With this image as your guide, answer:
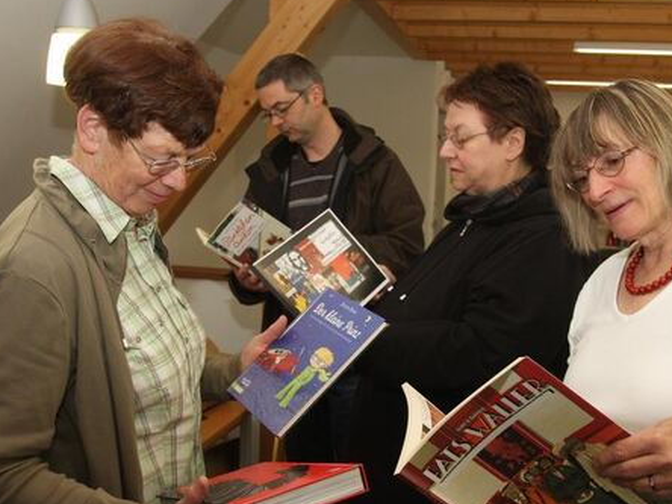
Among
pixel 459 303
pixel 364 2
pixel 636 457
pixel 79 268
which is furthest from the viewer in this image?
pixel 364 2

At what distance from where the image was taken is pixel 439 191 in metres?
9.47

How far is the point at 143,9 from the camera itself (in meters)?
3.42

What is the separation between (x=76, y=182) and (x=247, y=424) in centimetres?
173

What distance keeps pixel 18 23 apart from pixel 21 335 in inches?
72.6

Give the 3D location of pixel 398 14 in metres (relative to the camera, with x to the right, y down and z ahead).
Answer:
(0.50, -1.90, 6.41)

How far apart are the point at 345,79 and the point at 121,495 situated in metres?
7.82

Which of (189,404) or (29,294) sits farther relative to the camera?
(189,404)

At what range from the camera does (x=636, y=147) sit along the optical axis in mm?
1278

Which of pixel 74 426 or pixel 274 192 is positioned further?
pixel 274 192

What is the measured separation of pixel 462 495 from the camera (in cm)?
113

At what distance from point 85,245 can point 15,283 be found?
0.13 metres

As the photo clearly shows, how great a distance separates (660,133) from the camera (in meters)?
1.26

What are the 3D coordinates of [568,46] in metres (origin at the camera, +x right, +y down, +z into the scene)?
(2.14, -1.90, 7.28)

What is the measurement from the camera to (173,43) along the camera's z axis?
4.22 feet

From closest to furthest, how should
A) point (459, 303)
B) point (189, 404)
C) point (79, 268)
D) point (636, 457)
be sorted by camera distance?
1. point (636, 457)
2. point (79, 268)
3. point (189, 404)
4. point (459, 303)

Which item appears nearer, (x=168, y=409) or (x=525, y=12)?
(x=168, y=409)

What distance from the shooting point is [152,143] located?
1.27 metres

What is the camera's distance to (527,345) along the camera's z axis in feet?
5.61

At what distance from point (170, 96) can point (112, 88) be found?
0.08 m

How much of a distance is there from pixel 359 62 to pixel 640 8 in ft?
11.4

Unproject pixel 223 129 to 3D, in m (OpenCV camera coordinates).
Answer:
(-0.53, -0.58, 3.86)

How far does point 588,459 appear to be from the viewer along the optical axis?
1035mm
